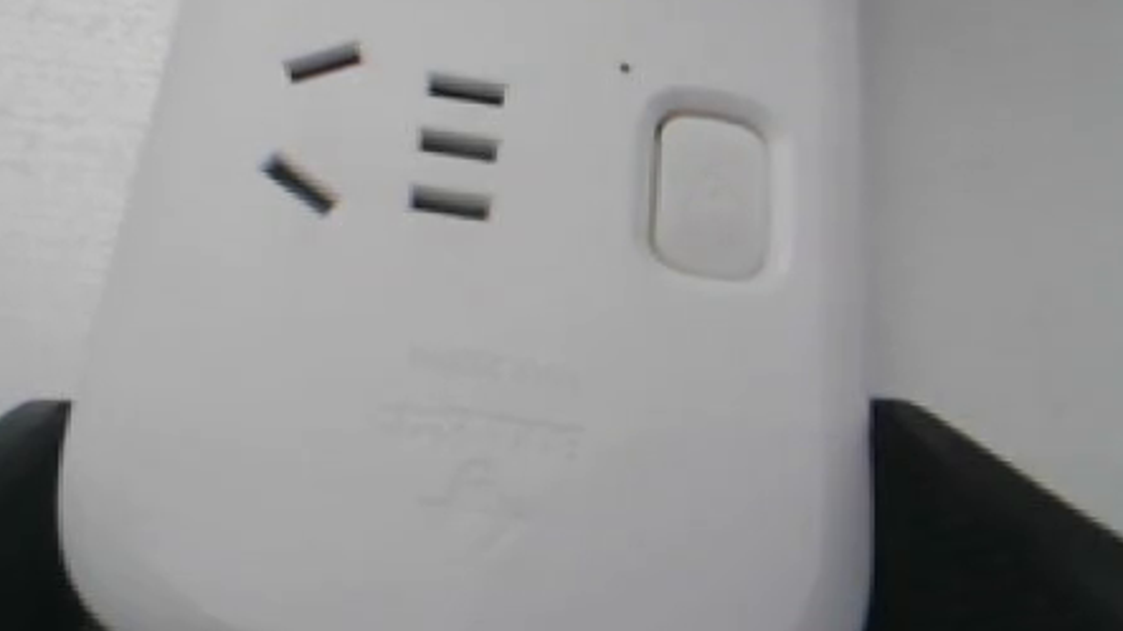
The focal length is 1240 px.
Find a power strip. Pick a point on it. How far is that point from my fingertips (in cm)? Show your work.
Where the fingertips would meet: pixel (476, 542), depth ≈ 12.0 cm
Power strip: pixel (467, 424), depth ≈ 10.9 cm
Forward = object depth - fingertip depth = 10.9 - 12.0 = -1.1 cm
Right of the fingertips ≈ -0.1 cm
Down from the fingertips ≈ -1.3 cm
Straight-line distance = √(forward² + right² + down²) = √((-1.1)² + (-0.1)² + (-1.3)²) = 1.7 cm
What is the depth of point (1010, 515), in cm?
9.3
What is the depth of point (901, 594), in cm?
10.8
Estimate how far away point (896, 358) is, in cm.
14.7
